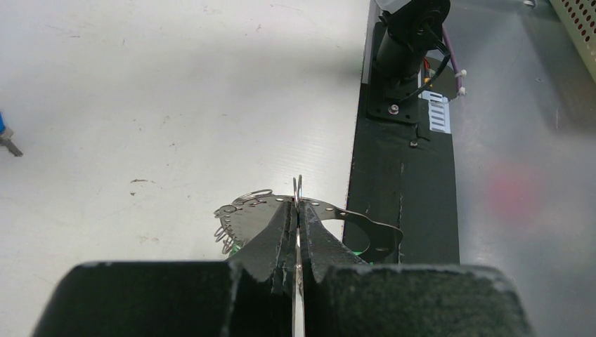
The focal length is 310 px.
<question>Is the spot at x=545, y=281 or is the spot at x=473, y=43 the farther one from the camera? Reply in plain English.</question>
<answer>The spot at x=473, y=43 is further.</answer>
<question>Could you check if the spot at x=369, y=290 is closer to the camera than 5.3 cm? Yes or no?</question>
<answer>Yes</answer>
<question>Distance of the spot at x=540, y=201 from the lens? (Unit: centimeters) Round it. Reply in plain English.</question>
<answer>I'd say 37 cm.</answer>
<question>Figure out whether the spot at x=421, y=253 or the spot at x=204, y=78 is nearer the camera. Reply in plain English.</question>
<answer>The spot at x=421, y=253 is closer.</answer>
